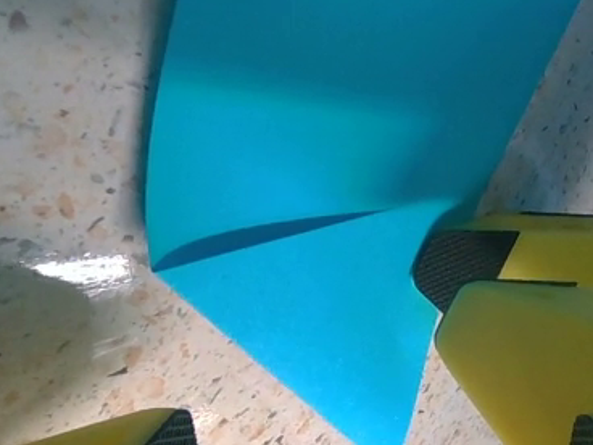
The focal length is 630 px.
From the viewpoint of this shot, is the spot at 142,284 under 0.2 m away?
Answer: Yes.
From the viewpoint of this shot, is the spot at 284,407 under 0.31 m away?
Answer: Yes.
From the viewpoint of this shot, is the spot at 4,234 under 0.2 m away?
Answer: Yes.
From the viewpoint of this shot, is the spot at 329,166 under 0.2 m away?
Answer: Yes.
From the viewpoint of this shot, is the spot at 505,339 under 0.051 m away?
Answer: No.
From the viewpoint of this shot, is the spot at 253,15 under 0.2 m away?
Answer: Yes.
